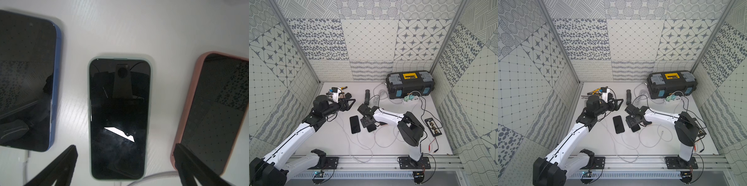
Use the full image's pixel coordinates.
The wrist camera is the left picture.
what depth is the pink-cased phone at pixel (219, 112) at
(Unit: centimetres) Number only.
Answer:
13.1
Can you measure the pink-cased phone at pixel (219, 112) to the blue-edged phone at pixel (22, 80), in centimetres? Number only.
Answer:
24.0
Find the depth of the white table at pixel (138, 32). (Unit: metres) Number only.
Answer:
0.124
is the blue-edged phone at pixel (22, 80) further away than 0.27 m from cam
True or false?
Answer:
False
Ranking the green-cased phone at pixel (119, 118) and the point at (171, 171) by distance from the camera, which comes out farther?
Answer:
point at (171, 171)
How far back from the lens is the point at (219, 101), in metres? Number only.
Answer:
0.129
